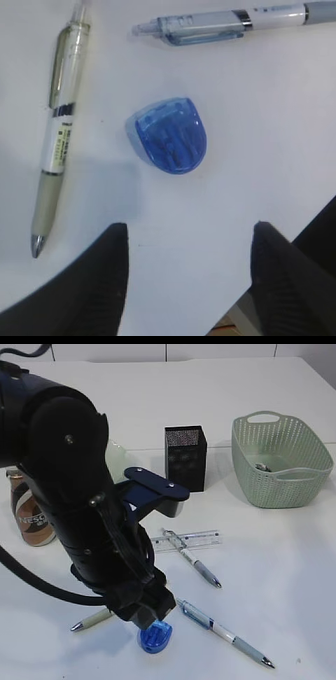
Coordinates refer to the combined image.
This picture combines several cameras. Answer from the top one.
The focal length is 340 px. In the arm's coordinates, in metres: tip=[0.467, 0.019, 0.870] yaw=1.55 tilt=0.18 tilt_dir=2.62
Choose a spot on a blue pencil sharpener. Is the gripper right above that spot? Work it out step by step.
Blue pencil sharpener: pixel (171, 136)
Spot straight below the gripper: (175, 175)
Gap right in the image ≈ -0.004 m
Gap up in the image ≈ 0.027 m
Image right, in the arm's axes = (cos(yaw), sin(yaw)) = (cos(1.55), sin(1.55)) = (0.021, 1.000)
Image up, in the arm's axes = (-sin(yaw), cos(yaw)) = (-1.000, 0.021)
Move = gap right · image right + gap up · image up = -0.004 · (0.021, 1.000) + 0.027 · (-1.000, 0.021) = (-0.027, -0.003) m
Goal = tip + move = (0.467, 0.019) + (-0.027, -0.003) = (0.440, 0.016) m
Distance to move = √((-0.027)² + (-0.003)²) = 0.027 m
Lined up (within 0.02 m)? 0.027 ≥ 0.02, so no
